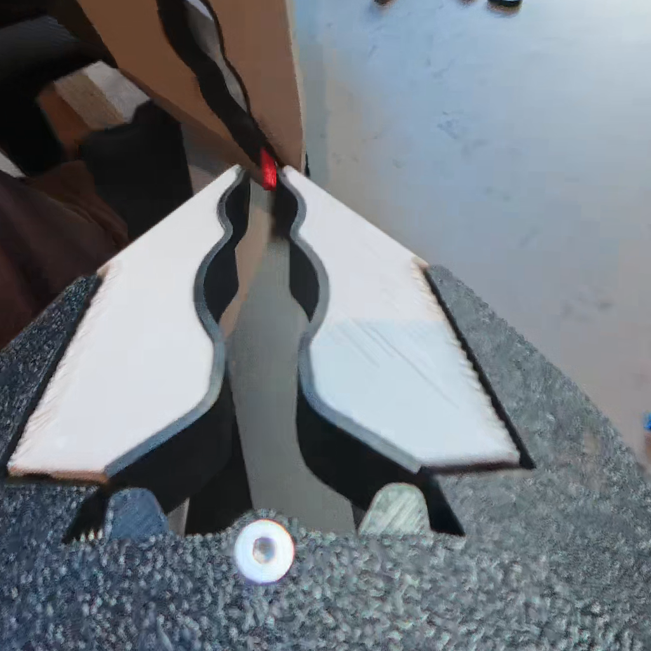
> What is the depth value of point (610, 463) in centimeters? Format: JSON
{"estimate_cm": 7.3}
> What depth does the camera see point (580, 427) at in centimeters? Format: JSON
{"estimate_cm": 7.7}
> am i right that point (616, 303) is further from camera than point (378, 543)
Format: JSON
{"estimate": true}
> Judging by depth only, is point (481, 129) nearer to the viewer than point (442, 300)? Format: JSON
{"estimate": false}
> Say the depth of point (0, 1). (Unit: centimeters) Format: JSON
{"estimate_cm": 25.7}
